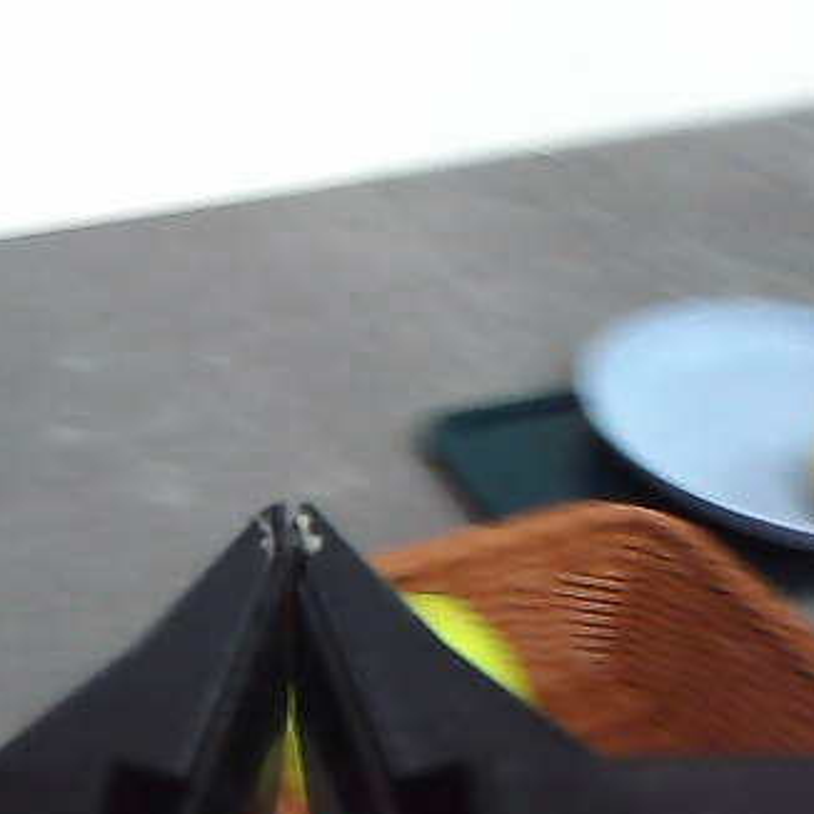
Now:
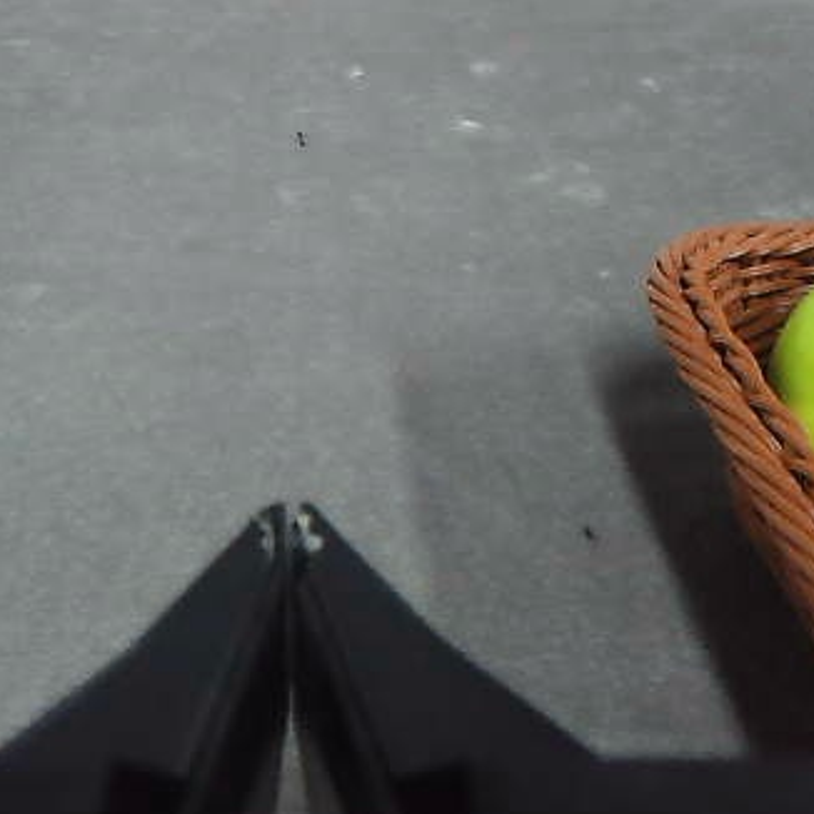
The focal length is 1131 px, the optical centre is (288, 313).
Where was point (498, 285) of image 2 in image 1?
[95, 625]
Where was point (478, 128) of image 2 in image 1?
[73, 444]
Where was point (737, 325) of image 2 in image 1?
hidden
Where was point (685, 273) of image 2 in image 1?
hidden
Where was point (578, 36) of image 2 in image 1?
[156, 318]
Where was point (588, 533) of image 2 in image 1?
out of view
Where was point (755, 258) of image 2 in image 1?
hidden
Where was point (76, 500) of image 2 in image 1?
out of view
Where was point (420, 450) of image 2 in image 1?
out of view
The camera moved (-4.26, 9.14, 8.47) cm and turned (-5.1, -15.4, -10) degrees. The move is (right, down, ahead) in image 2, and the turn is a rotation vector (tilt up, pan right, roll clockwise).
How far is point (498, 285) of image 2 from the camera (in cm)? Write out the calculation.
Match in image 1: (95, 625)
Lens distortion: small
With the camera's turn undone = (95, 625) rotated by (5.1, 15.4, 10) degrees = (360, 505)
Parallax in y = 505 - 285 = 220 px
Pixels from centre = 505 - 313 = 192 px
Depth = (focal length * move down - pixels from centre * move ahead) / parallax = (1131 * 9.14 - 192 * 8.47) / 220 = (10337.34 - 1626.24) / 220 = 8711.1 / 220 = 39.6 cm
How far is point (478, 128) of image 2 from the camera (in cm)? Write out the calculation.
Match in image 1: (73, 444)
Lens distortion: small
With the camera's turn undone = (73, 444) rotated by (5.1, 15.4, 10) degrees = (368, 329)
Parallax in y = 329 - 128 = 201 px
Pixels from centre = 329 - 313 = 16 px
Depth = (focal length * move down - pixels from centre * move ahead) / parallax = (1131 * 9.14 - 16 * 8.47) / 201 = (10337.34 - 135.52) / 201 = 10201.82 / 201 = 50.8 cm
